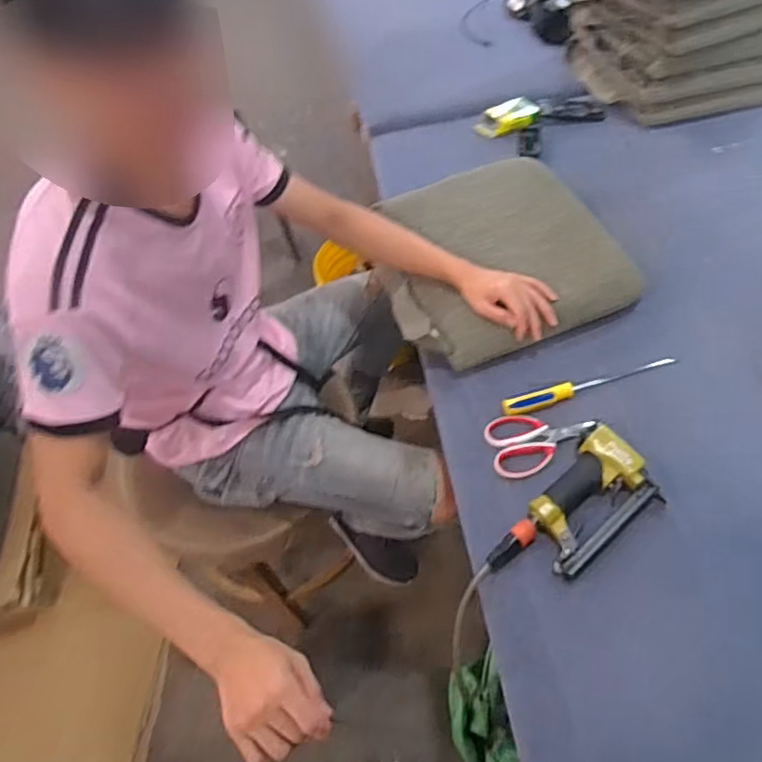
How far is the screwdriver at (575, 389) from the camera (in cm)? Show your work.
Opposite edges: (501, 410), (675, 362)
True size parallel to the image plane ≈ 28.8 cm
Size in the image = sqrt((675 - 501)^2 + (410 - 362)^2) = 180 px
Focal length ≈ 600 px
Distance from the camera = focal length * true size / size in the image = 600 * 28.8 / 180 = 96.0 cm
